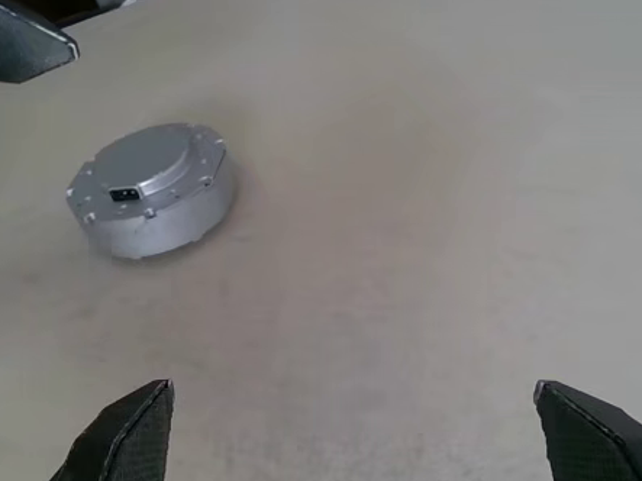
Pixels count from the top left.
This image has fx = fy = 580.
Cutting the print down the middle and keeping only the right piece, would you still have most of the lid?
no
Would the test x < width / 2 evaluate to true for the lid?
yes
